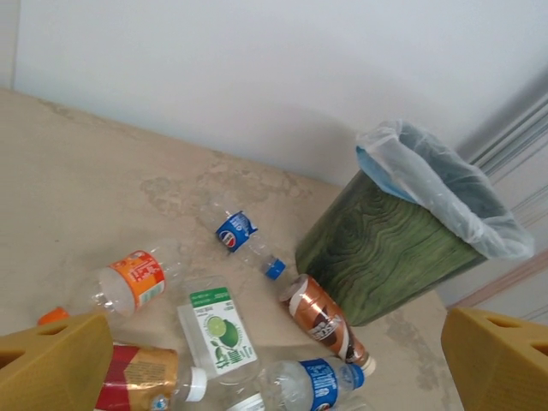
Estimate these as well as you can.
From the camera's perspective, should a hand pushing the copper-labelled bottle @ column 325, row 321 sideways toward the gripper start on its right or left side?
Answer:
Right
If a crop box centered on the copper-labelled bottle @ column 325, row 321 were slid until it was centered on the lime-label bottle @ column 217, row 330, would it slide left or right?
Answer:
Left
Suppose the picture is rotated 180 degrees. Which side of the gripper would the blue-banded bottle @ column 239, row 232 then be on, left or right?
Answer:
Right
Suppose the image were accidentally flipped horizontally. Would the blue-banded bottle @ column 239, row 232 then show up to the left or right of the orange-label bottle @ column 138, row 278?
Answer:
Left
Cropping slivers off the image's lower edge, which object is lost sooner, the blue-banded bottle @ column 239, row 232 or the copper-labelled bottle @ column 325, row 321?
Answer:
The copper-labelled bottle
